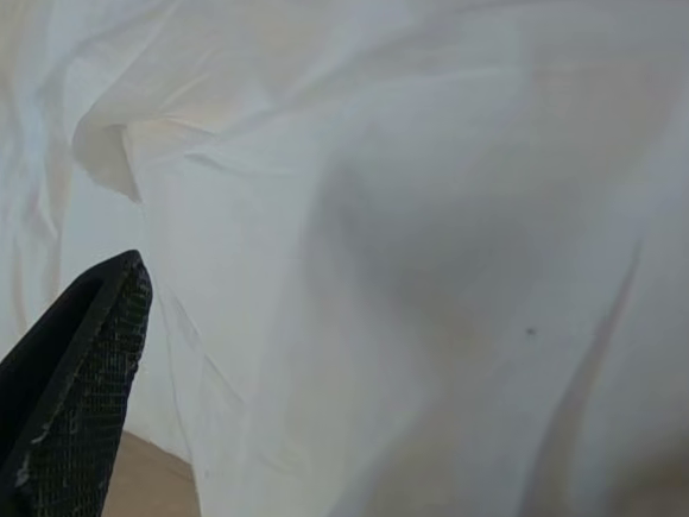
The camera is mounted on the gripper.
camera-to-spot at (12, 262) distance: 19.8 inches.
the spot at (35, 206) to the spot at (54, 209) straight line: 0.8 inches.
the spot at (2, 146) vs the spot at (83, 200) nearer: The spot at (83, 200).
